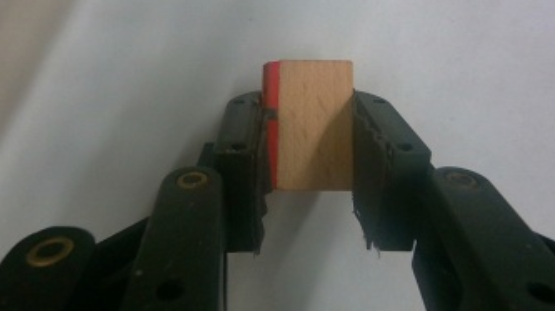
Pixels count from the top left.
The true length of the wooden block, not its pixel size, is 3.1 cm.
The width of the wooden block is 2.0 cm.
